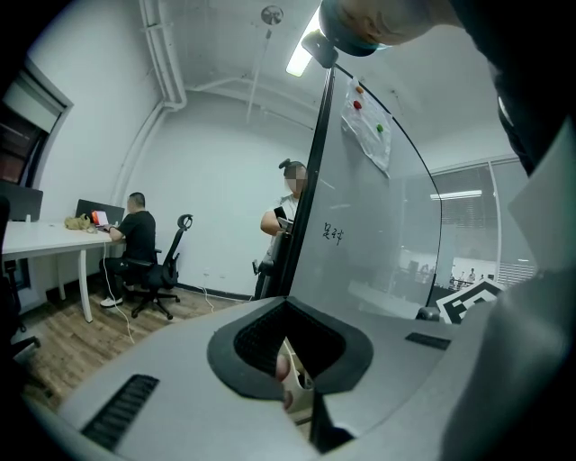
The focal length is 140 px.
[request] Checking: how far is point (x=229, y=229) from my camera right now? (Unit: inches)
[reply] 75.0 inches.
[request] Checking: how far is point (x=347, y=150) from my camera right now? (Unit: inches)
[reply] 9.8 inches.
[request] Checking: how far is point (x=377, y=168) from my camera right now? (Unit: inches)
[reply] 11.5 inches.
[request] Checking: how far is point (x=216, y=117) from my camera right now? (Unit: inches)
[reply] 66.2 inches.
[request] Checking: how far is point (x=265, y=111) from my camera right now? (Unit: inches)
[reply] 75.8 inches.
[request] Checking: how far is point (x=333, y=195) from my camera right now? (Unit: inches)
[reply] 9.2 inches.
